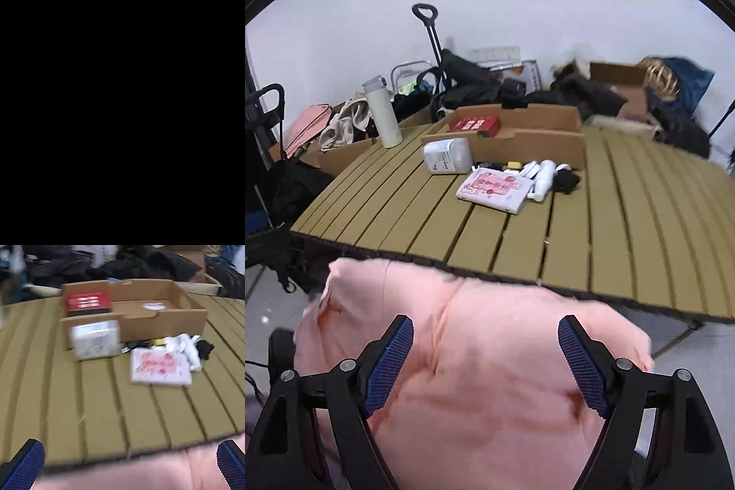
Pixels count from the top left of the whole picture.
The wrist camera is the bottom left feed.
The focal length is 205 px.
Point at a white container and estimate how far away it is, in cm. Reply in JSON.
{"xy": [94, 337], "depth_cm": 34.4}
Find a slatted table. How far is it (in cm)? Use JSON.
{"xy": [31, 403], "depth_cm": 30.5}
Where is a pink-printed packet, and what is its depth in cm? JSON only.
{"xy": [159, 366], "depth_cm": 35.4}
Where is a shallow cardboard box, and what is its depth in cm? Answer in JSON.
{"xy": [158, 316], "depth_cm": 39.3}
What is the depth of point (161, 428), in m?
0.288
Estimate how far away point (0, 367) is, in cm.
35.9
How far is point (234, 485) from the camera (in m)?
0.082
